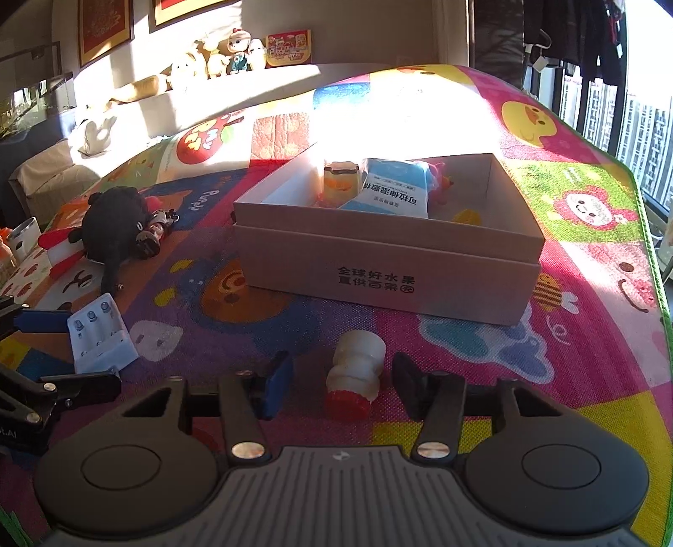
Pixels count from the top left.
Input: Can you tell how far the spot at pixel [436, 182] is from the camera? Answer in cm.
Output: About 30 cm from the camera.
Input: Can you tell how far the cardboard box located at [391, 269] is from the camera? Answer in cm.
Output: About 18 cm from the camera.
Input: Can you tell how far the play mat located at [589, 337] is from the camera? Answer in cm.
Output: About 17 cm from the camera.
Input: Can you tell how far the spot at pixel [383, 174] is from the camera? Answer in cm.
Output: About 26 cm from the camera.
Input: Can you tell how far the spot at pixel [264, 79] is from the camera? Answer in cm.
Output: About 127 cm from the camera.
